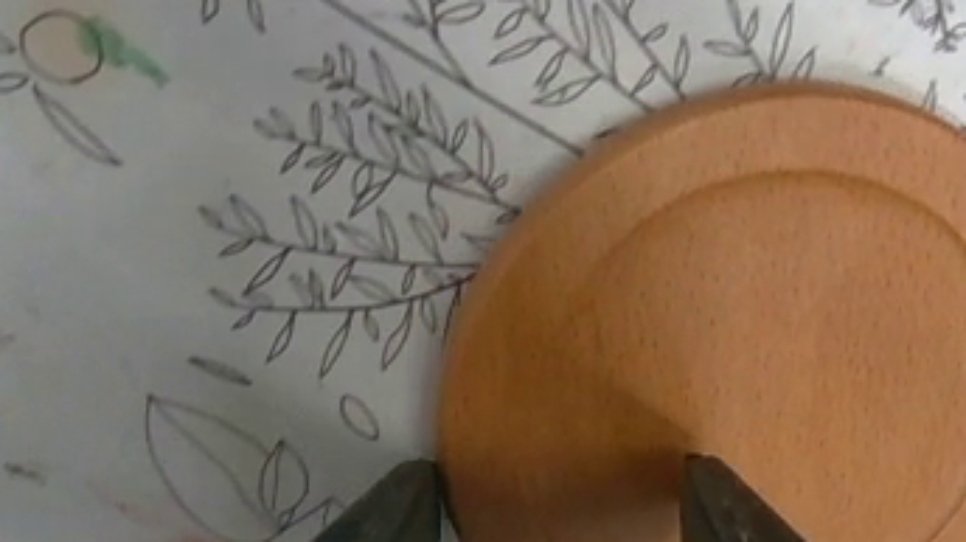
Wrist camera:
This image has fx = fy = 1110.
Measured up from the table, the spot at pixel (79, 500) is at 0.0 centimetres.
